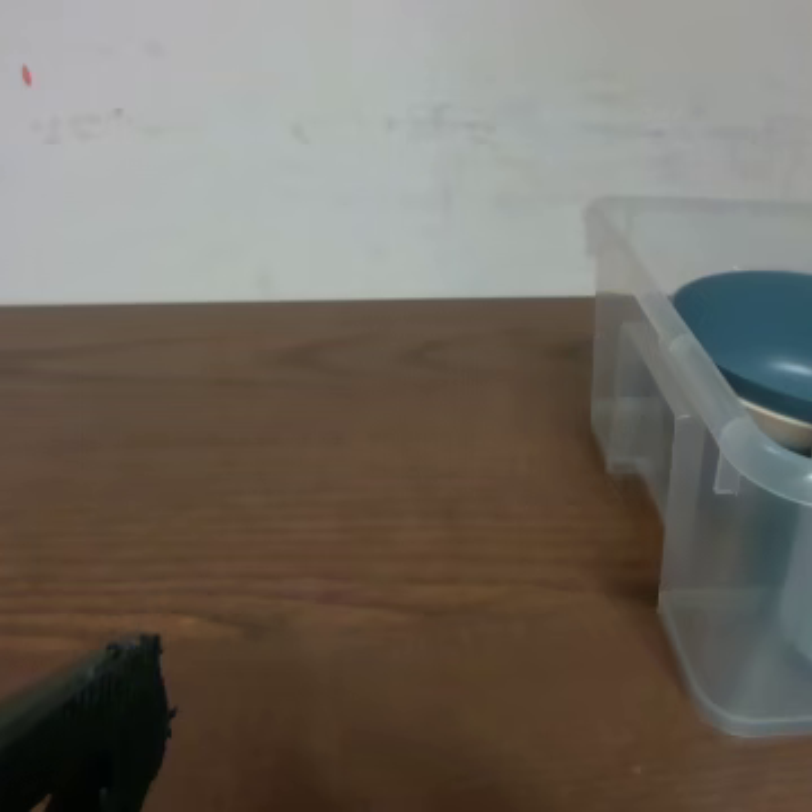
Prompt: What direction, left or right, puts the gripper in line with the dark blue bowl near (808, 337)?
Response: Right.

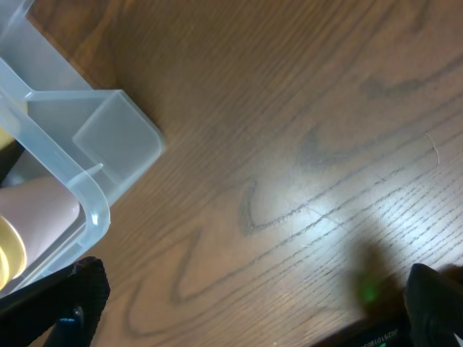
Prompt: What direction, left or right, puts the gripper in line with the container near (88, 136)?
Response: Left.

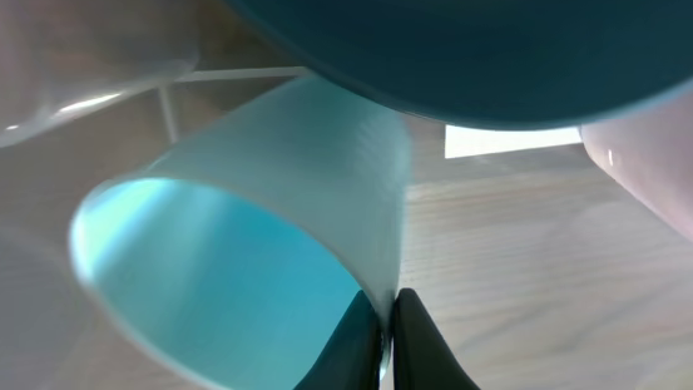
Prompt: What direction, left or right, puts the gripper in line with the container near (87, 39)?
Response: Left.

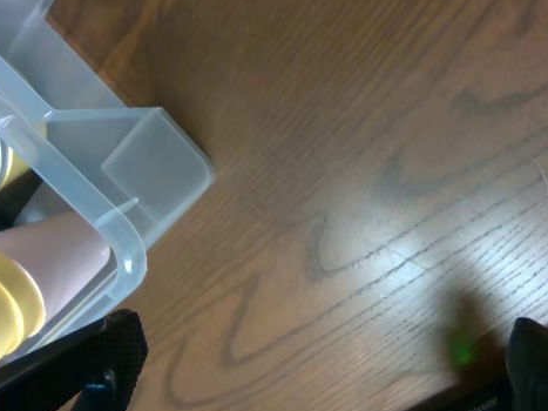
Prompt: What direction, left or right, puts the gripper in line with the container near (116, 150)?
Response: Left.

